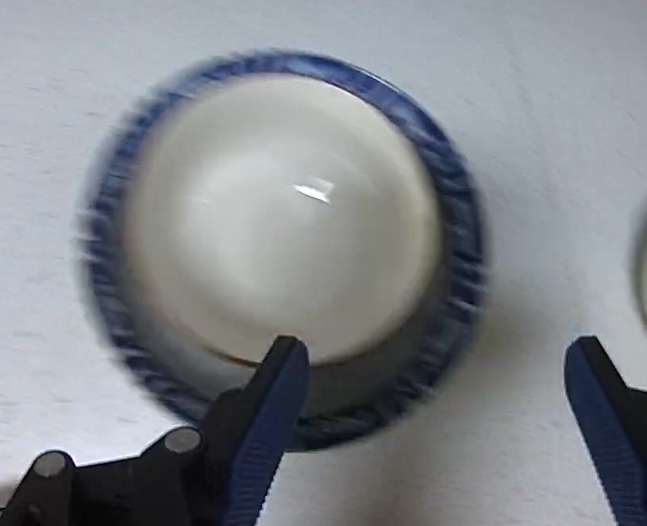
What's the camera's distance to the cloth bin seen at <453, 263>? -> Not visible.
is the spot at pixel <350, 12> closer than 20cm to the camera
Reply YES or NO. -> NO.
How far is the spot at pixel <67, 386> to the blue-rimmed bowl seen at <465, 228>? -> 20.8cm.
